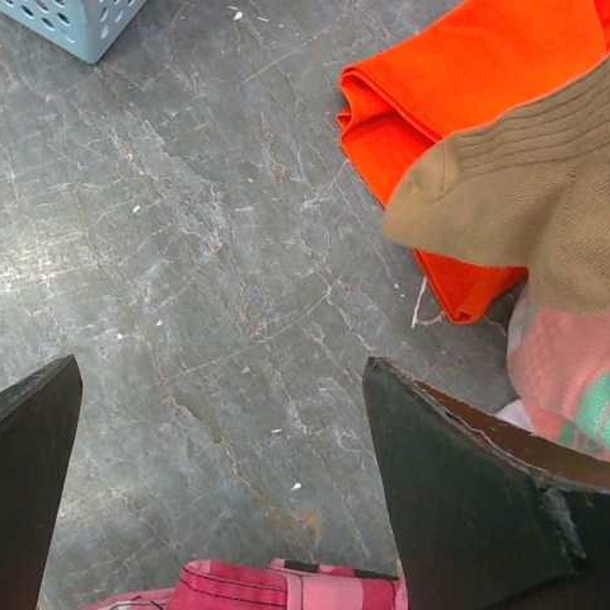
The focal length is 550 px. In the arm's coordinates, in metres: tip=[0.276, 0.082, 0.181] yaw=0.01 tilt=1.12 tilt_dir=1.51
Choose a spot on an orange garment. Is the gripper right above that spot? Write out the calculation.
Orange garment: pixel (508, 47)
Going straight down, the gripper lands at: (179, 403)
Error right in the image ~ 0.207 m
Error up in the image ~ 0.227 m
Image right, in the arm's axes = (cos(yaw), sin(yaw)) = (cos(0.01), sin(0.01)) = (1.000, 0.010)
Image up, in the arm's axes = (-sin(yaw), cos(yaw)) = (-0.010, 1.000)
Move = error right * image right + error up * image up = 0.207 * (1.000, 0.010) + 0.227 * (-0.010, 1.000) = (0.205, 0.229) m
Target = tip + move = (0.276, 0.082) + (0.205, 0.229) = (0.481, 0.311) m
Distance to move = sqrt(0.205**2 + 0.229**2) = 0.307 m
Lined up (within 0.02 m)? 0.307 >= 0.02, so no
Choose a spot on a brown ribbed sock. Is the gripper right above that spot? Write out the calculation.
Brown ribbed sock: pixel (595, 191)
Going straight down, the gripper lands at: (179, 403)
Error right in the image ~ 0.115 m
Error up in the image ~ 0.055 m
Image right, in the arm's axes = (cos(yaw), sin(yaw)) = (cos(0.01), sin(0.01)) = (1.000, 0.010)
Image up, in the arm's axes = (-sin(yaw), cos(yaw)) = (-0.010, 1.000)
Move = error right * image right + error up * image up = 0.115 * (1.000, 0.010) + 0.055 * (-0.010, 1.000) = (0.114, 0.056) m
Target = tip + move = (0.276, 0.082) + (0.114, 0.056) = (0.390, 0.138) m
Distance to move = sqrt(0.114**2 + 0.056**2) = 0.127 m
Lined up (within 0.02 m)? 0.127 >= 0.02, so no
